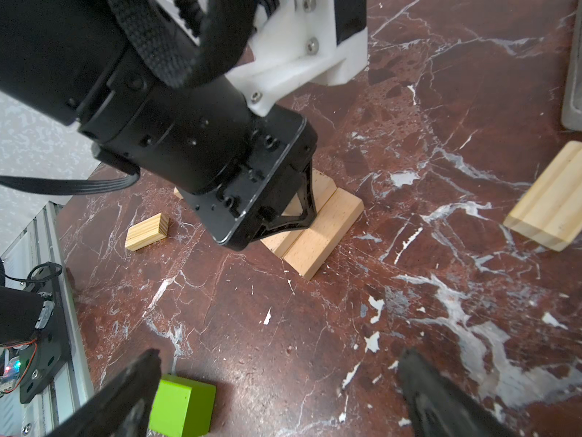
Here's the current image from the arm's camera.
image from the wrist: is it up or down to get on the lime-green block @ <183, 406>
down
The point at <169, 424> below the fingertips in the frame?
yes
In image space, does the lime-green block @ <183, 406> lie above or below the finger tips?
below
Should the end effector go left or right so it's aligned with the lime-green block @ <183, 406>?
left
